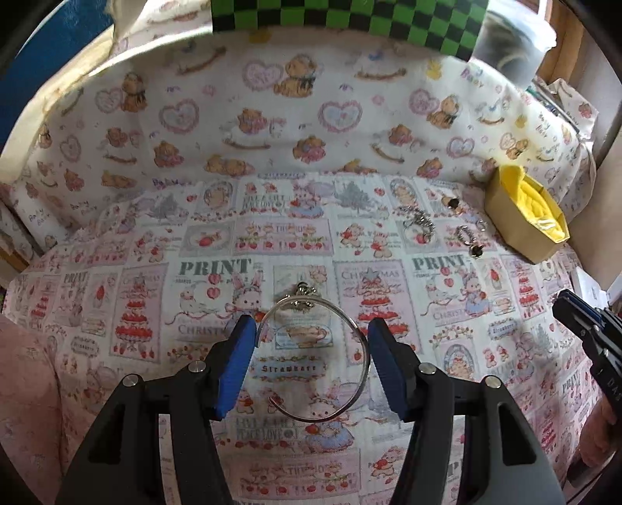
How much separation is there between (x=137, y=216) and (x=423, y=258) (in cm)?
26.1

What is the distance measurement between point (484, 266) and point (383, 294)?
111mm

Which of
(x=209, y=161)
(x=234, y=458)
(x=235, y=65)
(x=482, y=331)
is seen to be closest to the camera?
(x=234, y=458)

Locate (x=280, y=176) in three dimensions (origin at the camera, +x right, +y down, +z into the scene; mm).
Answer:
(-26, -76, 210)

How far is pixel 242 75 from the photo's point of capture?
127 mm

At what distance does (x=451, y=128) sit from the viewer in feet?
0.56

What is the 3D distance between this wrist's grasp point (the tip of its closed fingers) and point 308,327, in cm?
1.6

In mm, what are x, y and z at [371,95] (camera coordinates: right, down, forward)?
(48, -129, 151)

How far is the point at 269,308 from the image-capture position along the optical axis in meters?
0.15

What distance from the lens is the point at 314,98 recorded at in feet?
0.50

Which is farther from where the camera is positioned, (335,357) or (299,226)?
(299,226)

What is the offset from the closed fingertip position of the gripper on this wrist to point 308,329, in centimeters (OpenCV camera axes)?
(0.0, 0.9, 1.3)

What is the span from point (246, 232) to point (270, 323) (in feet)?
0.24

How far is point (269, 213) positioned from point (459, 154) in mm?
206

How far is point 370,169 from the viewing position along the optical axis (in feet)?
0.73

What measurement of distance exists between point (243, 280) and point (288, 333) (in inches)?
1.83

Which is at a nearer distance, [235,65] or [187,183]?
[235,65]

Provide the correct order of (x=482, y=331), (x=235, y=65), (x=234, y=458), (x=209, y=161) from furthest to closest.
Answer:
1. (x=209, y=161)
2. (x=482, y=331)
3. (x=235, y=65)
4. (x=234, y=458)

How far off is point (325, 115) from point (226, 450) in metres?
0.24

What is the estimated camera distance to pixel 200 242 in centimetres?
16.9

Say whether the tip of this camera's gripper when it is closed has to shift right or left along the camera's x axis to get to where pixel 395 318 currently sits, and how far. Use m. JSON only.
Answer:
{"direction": "right", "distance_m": 0.058}

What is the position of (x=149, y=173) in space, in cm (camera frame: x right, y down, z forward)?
(-15.8, -8.5, 18.7)

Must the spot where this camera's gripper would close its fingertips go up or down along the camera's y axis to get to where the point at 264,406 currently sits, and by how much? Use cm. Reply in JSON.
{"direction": "down", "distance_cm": 4.9}

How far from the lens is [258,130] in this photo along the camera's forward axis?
0.17 meters

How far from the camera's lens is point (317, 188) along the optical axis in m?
0.20

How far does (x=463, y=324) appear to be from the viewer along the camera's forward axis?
0.487ft

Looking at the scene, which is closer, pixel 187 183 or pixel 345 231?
pixel 345 231
